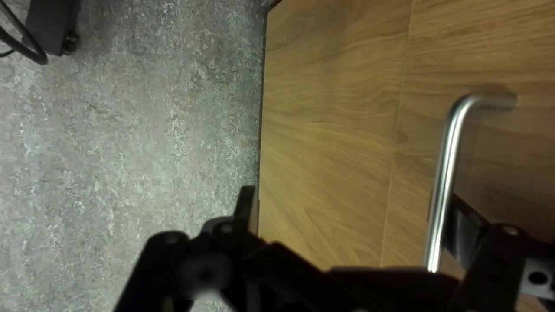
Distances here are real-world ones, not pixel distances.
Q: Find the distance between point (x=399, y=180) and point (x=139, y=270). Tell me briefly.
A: The straight-line distance between point (x=399, y=180) and point (x=139, y=270) is 23.6 cm.
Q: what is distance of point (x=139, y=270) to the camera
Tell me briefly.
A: The camera depth at point (x=139, y=270) is 9.4 cm.
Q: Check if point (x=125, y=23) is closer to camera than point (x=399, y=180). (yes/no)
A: no
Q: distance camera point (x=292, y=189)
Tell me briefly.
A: The camera depth at point (x=292, y=189) is 61.6 cm.
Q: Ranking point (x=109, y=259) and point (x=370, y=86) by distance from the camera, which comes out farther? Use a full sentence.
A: Seen from the camera, of point (x=109, y=259) and point (x=370, y=86) the further one is point (x=109, y=259).
